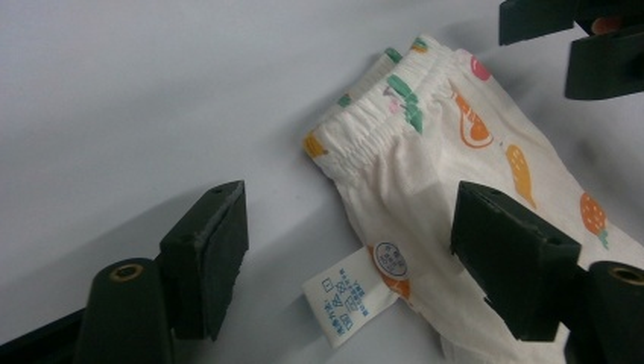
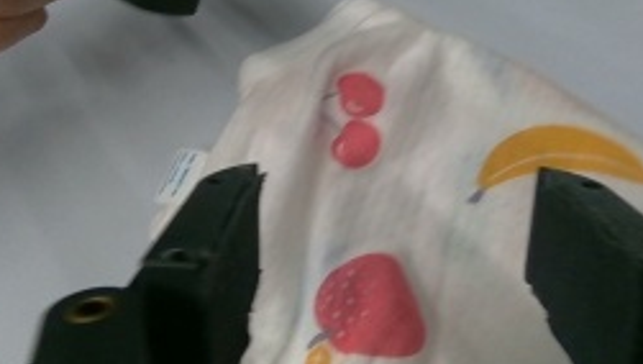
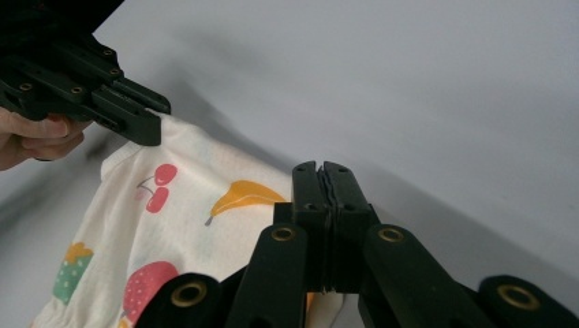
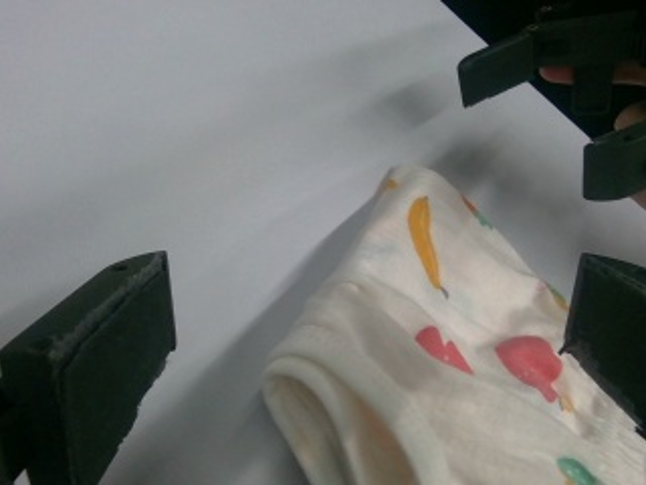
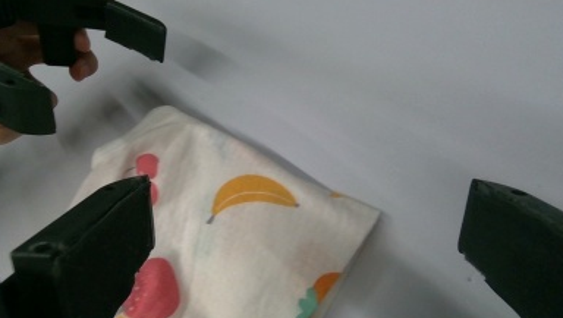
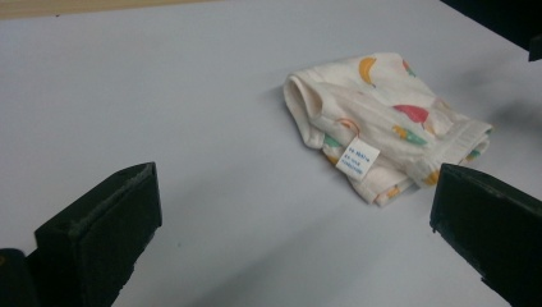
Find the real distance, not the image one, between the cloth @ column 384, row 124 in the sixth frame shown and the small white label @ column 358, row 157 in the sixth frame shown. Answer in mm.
Best guess: 30 mm.
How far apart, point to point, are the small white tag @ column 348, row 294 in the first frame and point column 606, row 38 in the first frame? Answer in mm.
Around 154 mm, point to point.
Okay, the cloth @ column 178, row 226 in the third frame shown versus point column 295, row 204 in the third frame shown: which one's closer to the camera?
The nearer one is point column 295, row 204 in the third frame shown.
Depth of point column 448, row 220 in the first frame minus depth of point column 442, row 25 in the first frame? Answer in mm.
My estimate is -120 mm.
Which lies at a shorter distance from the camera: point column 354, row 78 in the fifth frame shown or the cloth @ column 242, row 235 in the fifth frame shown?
Looks like the cloth @ column 242, row 235 in the fifth frame shown.
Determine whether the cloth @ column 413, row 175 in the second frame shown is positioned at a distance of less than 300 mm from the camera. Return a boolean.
true
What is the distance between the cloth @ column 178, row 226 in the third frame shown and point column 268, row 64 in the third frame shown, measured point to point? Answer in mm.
About 127 mm.
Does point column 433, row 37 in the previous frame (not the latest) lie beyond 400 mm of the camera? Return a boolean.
false
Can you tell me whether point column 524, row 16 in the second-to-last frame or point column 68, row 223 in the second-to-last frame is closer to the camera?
Point column 68, row 223 in the second-to-last frame.
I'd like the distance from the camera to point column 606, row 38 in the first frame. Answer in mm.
It's about 139 mm away.
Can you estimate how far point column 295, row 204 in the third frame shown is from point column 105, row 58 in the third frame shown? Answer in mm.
About 196 mm.
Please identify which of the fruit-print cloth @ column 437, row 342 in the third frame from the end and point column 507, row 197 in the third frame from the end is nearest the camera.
The fruit-print cloth @ column 437, row 342 in the third frame from the end is closest.
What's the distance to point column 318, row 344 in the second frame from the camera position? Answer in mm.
It's about 150 mm away.
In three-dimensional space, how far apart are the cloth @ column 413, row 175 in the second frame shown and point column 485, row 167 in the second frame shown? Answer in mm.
Around 20 mm.
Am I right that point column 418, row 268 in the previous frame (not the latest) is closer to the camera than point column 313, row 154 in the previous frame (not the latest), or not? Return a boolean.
true
